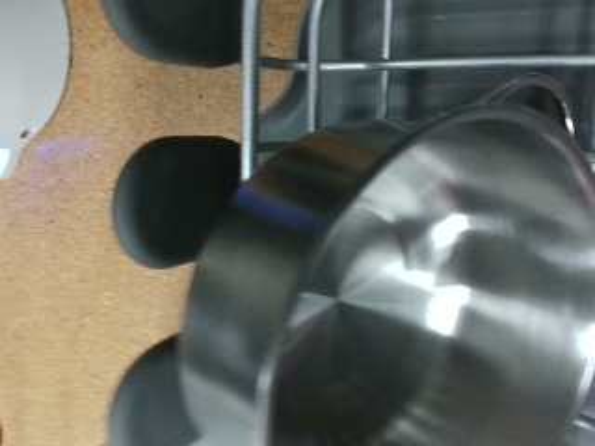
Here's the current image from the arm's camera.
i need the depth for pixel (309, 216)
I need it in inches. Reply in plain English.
Roughly 4.4 inches.
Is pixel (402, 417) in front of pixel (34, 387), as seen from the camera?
Yes.
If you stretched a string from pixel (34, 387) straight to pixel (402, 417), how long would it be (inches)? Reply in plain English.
About 13.6 inches, straight-line.
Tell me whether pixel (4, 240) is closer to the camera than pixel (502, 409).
No.
